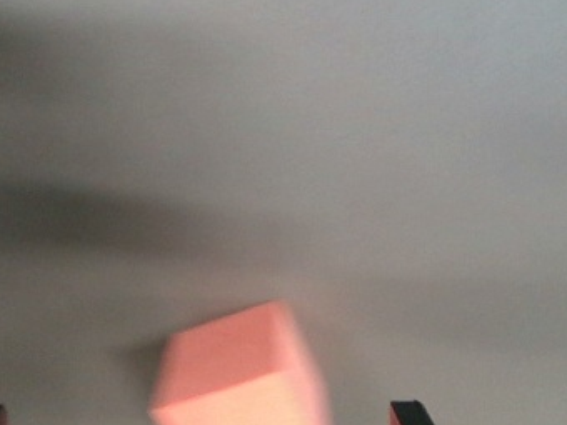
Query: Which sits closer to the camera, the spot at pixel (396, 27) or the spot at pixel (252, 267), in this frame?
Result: spot at pixel (396, 27)
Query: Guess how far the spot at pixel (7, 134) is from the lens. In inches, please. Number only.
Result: 11.6
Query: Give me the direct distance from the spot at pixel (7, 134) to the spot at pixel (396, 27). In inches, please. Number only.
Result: 7.3
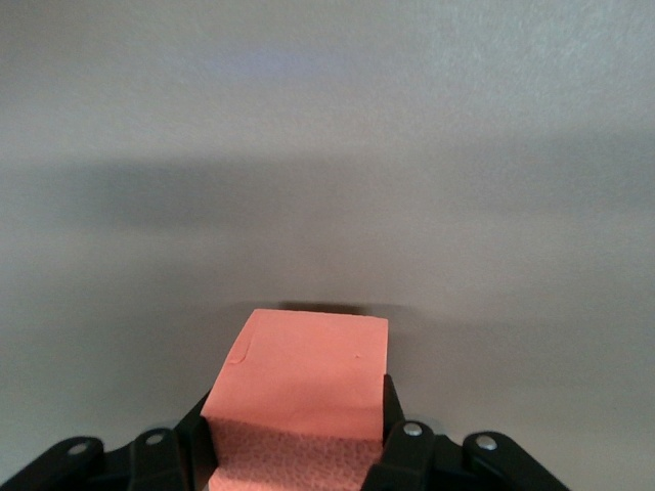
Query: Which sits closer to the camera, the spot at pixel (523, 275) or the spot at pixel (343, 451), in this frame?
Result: spot at pixel (343, 451)
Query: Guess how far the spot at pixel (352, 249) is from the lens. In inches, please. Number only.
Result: 6.9
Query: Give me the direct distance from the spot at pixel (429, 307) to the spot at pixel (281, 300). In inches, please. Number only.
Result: 2.7
